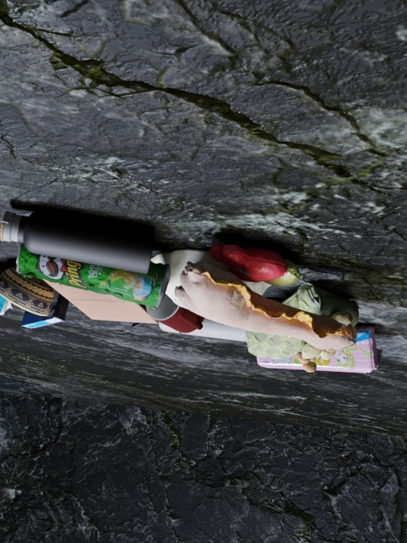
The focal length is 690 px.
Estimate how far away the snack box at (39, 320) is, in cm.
134.7
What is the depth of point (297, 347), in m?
1.052
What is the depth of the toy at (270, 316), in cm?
95.1
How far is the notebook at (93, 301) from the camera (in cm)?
122.3
